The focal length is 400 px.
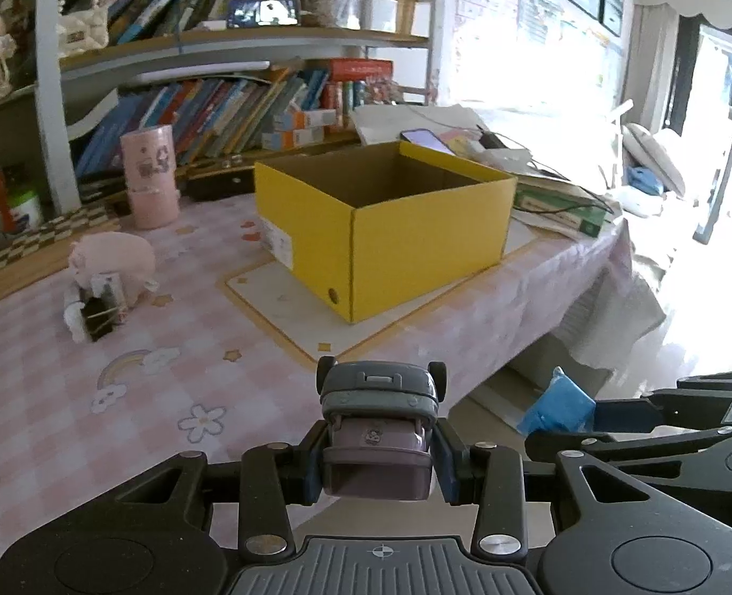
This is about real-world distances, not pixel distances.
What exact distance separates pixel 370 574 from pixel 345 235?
1.001 feet

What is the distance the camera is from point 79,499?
0.21 m

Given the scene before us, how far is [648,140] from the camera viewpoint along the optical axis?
7.735ft

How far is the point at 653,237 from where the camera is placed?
1.51 meters

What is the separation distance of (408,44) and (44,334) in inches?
43.22

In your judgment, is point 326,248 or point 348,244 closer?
point 348,244

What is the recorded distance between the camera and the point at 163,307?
0.41 meters

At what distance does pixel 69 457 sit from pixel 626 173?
3181mm

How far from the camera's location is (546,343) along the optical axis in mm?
1125

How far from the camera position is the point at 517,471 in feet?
0.26

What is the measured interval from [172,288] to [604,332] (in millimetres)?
981

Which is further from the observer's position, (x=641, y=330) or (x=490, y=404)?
(x=490, y=404)

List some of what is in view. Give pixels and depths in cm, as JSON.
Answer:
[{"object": "small black clip holder", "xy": [98, 314], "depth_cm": 34.8}, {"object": "pink checked table", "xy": [63, 391], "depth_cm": 29.3}, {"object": "open yellow cardboard box", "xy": [383, 231], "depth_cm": 35.0}, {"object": "blue packet", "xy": [557, 410], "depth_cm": 18.5}, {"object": "pink plush pig", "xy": [111, 260], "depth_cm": 37.3}, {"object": "pink cylinder", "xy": [150, 177], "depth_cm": 55.0}]

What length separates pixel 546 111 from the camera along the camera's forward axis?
1.94 metres

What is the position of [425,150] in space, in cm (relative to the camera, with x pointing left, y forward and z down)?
(-8.3, 54.5, -21.3)

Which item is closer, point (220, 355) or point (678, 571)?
point (678, 571)

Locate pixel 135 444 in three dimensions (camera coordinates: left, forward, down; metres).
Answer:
(0.181, 0.257, 0.109)

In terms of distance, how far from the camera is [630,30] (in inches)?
92.44
